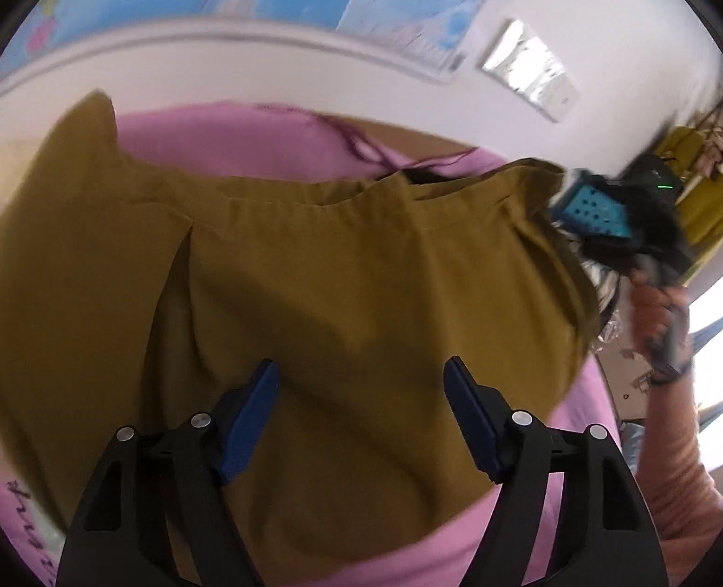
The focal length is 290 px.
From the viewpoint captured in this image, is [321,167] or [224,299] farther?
[321,167]

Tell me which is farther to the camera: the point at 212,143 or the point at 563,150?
the point at 563,150

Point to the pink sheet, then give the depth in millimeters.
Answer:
[231, 133], 202 millimeters

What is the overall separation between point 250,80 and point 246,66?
14mm

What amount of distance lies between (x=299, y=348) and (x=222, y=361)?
0.126ft

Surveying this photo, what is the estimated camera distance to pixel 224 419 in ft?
0.254

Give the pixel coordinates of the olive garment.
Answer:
[342, 278]

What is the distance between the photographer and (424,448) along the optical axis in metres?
0.117

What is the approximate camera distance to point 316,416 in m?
0.124

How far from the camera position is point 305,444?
114 mm

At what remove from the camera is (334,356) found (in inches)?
5.29

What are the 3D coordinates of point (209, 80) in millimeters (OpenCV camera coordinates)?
(-125, -174, 161)

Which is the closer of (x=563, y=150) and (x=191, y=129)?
(x=191, y=129)

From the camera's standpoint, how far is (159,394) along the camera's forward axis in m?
0.104

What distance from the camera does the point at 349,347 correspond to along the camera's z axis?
13.8cm

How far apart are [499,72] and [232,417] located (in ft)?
1.291

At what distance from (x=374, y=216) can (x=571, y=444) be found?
0.537ft

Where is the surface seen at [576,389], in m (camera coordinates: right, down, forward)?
(0.309, 0.139, 0.311)

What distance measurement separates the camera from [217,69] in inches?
6.13
